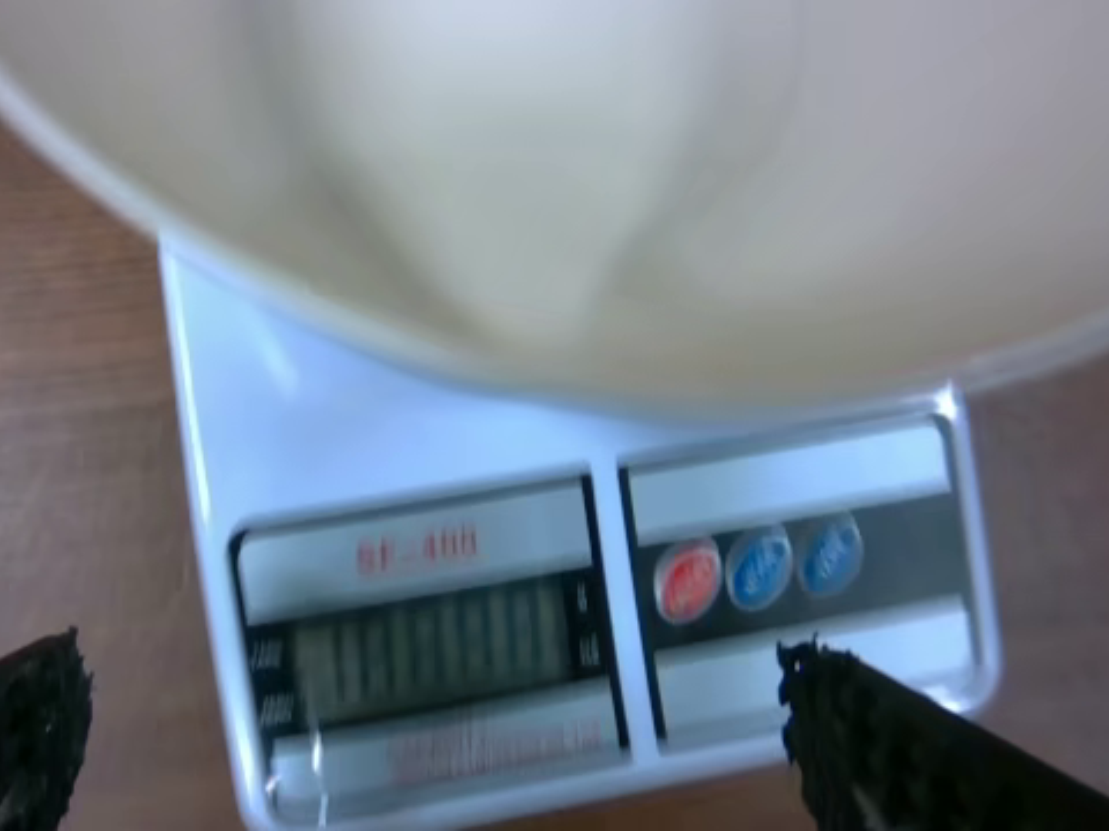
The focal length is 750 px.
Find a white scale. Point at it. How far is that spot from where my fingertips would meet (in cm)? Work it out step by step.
Where the fingertips would meet: pixel (446, 682), depth ≈ 9.5 cm
White scale: pixel (511, 575), depth ≈ 13.9 cm
Forward = object depth − fingertip depth = 13.9 − 9.5 = 4.4 cm
Right of the fingertips ≈ 1.2 cm
Down from the fingertips ≈ -0.4 cm
Total distance = √(forward² + right² + down²) = √(4.4² + 1.2² + (-0.4)²) = 4.6 cm
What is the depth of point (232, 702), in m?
0.14
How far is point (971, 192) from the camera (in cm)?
10.1
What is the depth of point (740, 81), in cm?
13.4
